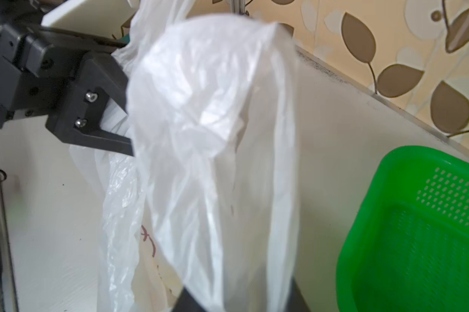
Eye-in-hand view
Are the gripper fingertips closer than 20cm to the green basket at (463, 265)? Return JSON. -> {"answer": false}
